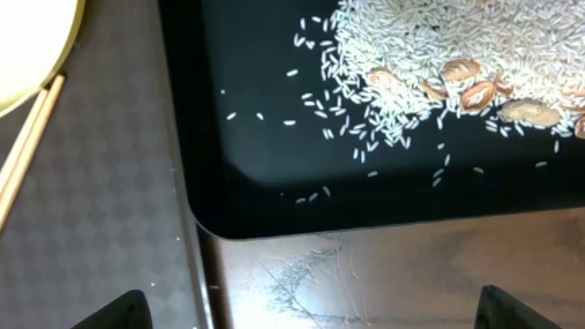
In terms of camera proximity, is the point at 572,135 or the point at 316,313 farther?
the point at 316,313

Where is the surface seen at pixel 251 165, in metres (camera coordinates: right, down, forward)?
(-0.024, 0.000, 0.261)

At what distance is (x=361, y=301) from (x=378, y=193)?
0.068 m

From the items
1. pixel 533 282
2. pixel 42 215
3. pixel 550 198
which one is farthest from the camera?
pixel 42 215

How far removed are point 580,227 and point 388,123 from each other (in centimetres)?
12.4

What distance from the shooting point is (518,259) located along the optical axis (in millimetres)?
249

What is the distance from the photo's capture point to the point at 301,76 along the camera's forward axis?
25.1 cm

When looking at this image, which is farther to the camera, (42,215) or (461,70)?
(42,215)

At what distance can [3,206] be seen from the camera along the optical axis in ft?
0.940

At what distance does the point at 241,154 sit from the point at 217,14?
0.270 ft

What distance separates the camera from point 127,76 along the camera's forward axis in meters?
0.266

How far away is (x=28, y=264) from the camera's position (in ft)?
0.947

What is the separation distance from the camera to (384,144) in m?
0.249

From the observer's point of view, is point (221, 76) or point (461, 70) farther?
point (221, 76)

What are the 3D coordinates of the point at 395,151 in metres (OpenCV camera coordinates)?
(0.059, -0.007, 0.248)

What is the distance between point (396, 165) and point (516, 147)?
6.6 cm

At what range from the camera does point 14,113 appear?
0.915 ft

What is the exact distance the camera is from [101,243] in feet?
0.919

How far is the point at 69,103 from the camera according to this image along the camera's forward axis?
0.273m

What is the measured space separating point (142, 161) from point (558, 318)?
0.870ft

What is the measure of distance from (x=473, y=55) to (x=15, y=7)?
0.896 ft

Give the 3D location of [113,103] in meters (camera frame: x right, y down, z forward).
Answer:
(-0.108, -0.037, 0.269)

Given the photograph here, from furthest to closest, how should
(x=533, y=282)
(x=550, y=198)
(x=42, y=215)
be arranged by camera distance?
(x=42, y=215) → (x=533, y=282) → (x=550, y=198)
